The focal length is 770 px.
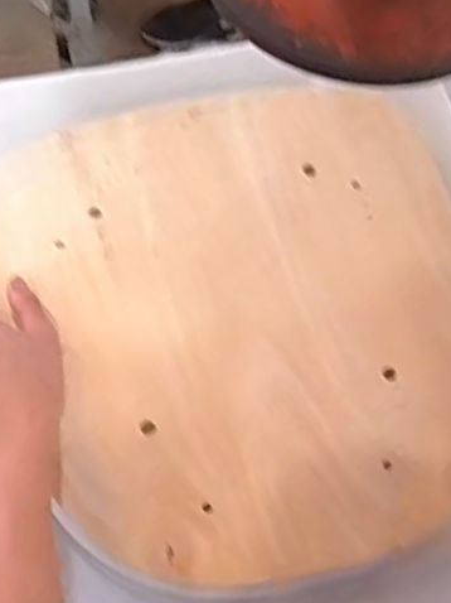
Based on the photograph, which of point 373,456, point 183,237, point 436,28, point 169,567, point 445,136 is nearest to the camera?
point 436,28

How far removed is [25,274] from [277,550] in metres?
0.300

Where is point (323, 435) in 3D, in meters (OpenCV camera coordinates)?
(0.074, 0.105, 0.614)

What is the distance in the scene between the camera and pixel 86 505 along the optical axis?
0.564 metres

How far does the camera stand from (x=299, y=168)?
28.33 inches

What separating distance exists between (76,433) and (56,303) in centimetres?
11.4

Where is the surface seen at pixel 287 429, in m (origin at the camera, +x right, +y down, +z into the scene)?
(0.047, 0.100, 0.612)

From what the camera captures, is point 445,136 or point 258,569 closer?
point 258,569

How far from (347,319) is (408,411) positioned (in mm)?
89

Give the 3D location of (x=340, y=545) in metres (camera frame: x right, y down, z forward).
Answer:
(0.082, 0.179, 0.580)

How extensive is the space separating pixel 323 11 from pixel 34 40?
5.509 ft

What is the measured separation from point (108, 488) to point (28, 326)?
144 mm

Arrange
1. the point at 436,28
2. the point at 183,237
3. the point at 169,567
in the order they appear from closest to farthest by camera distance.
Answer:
the point at 436,28 → the point at 169,567 → the point at 183,237

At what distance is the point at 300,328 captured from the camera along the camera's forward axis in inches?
25.85

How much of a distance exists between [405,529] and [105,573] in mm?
226

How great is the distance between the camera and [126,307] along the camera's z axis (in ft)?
2.107

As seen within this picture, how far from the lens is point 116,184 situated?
69.0 cm

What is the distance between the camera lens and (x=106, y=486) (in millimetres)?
575

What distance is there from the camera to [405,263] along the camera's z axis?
27.35 inches

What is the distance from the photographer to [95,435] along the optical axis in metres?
0.590

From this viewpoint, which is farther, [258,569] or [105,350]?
[105,350]

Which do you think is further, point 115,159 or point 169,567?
point 115,159

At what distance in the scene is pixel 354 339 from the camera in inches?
25.83
